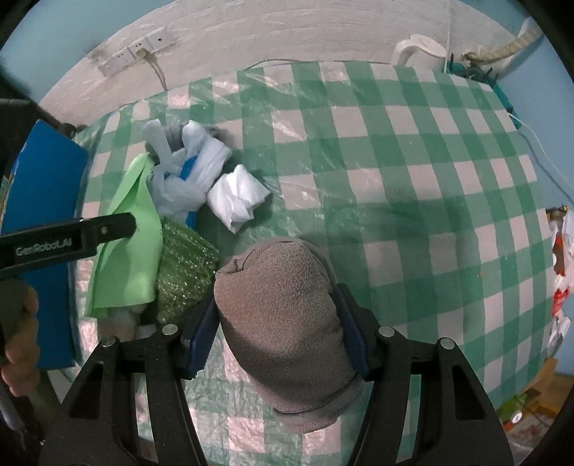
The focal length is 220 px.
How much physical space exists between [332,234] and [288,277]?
87 millimetres

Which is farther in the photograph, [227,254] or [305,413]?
[227,254]

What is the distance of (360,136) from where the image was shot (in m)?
0.184

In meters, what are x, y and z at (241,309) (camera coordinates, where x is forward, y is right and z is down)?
(0.095, -0.016, 0.035)

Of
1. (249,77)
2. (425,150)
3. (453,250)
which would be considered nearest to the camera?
(453,250)

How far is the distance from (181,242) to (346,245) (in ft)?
0.414

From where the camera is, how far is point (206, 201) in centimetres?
17.9

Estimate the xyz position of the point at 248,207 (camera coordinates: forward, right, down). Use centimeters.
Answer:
(16.3, -2.1, -1.8)

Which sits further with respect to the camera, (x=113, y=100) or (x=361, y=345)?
(x=113, y=100)

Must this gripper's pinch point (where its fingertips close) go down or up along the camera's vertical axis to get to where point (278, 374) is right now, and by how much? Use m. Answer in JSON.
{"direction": "down", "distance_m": 0.028}

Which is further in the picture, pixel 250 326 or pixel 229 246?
pixel 229 246

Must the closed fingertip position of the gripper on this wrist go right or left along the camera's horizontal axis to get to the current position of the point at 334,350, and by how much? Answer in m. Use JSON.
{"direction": "right", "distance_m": 0.024}

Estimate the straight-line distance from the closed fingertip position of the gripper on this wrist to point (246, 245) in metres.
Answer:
0.063

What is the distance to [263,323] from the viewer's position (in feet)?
0.299

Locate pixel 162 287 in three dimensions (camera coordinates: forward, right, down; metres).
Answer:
(0.141, -0.082, 0.040)

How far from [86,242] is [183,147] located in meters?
0.115

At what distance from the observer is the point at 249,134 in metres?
0.197

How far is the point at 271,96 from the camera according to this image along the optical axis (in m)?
0.195

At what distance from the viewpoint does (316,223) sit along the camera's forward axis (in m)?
0.176

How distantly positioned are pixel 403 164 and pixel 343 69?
12.1cm

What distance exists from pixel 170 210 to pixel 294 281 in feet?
0.401

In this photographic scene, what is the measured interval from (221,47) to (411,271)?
0.820 metres

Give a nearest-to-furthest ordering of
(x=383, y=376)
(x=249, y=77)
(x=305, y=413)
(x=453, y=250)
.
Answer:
(x=383, y=376) → (x=305, y=413) → (x=453, y=250) → (x=249, y=77)

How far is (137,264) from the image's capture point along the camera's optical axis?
0.456 ft

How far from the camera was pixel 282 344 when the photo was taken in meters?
0.086

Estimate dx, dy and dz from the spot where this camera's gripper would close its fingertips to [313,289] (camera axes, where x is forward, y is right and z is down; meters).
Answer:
(-0.030, 0.015, -0.010)

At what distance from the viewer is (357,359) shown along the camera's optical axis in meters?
0.070
